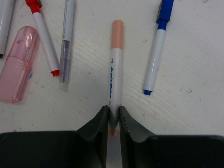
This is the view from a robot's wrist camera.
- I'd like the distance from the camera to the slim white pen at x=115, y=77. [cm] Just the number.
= 14.7
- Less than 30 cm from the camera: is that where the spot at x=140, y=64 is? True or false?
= true
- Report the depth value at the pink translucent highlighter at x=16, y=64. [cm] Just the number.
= 14.4
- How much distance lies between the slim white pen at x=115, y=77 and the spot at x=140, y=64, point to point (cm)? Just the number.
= 3.3
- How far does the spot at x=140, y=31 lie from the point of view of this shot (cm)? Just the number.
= 15.4
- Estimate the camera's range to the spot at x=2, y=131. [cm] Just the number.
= 15.4
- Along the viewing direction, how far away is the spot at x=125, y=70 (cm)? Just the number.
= 15.4
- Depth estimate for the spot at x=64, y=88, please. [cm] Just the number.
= 15.4
